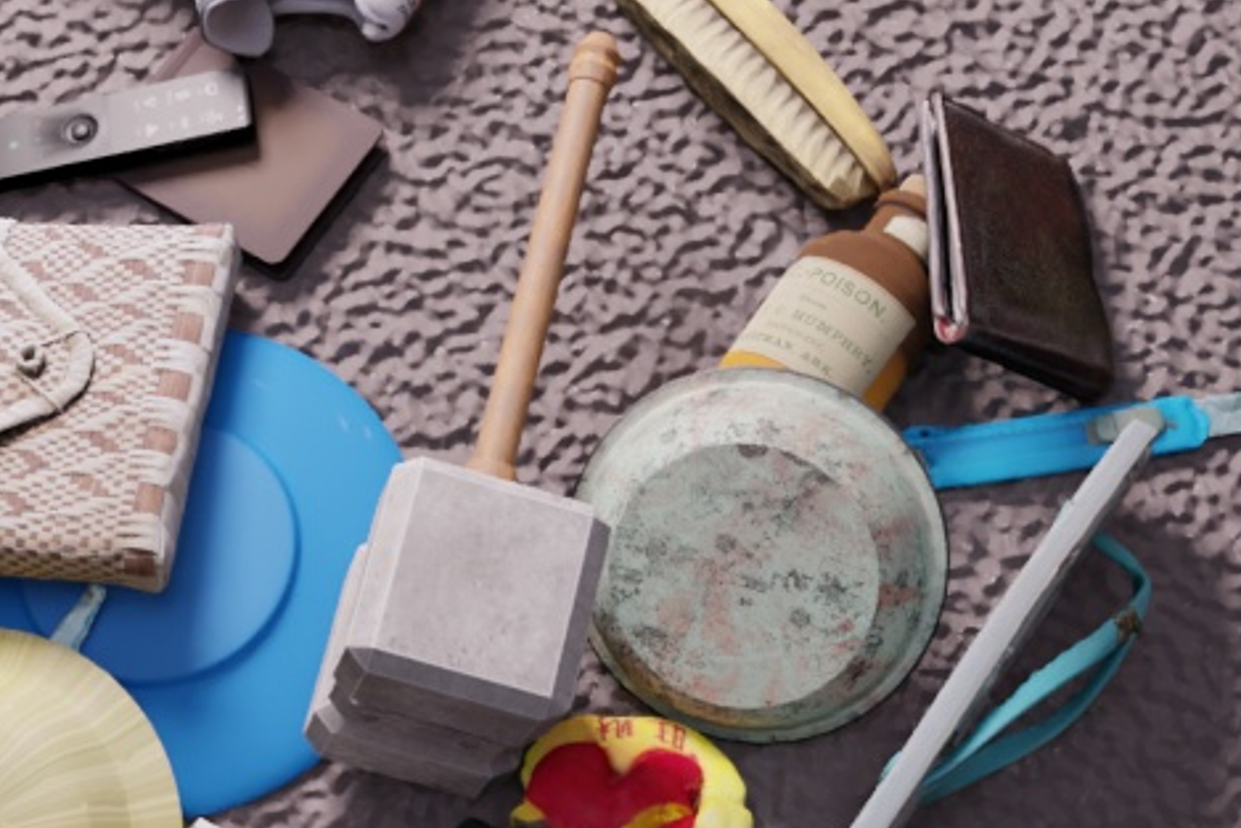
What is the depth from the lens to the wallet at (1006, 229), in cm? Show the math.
Opposite edges: (932, 92), (1102, 398)
Actual size across the line of sight ≈ 15.1 cm
Size in the image = sqrt((1102 - 932)^2 + (398 - 92)^2) = 350 px
Focal length ≈ 2430 px
Distance = focal length * actual size / size in the image = 2430 * 15.1 / 350 = 104.8 cm
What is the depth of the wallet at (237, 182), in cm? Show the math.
Opposite edges: (154, 76), (348, 194)
Actual size across the line of sight ≈ 10.5 cm
Size in the image = sqrt((348 - 154)^2 + (194 - 76)^2) = 227 px
Distance = focal length * actual size / size in the image = 2430 * 10.5 / 227 = 112.4 cm
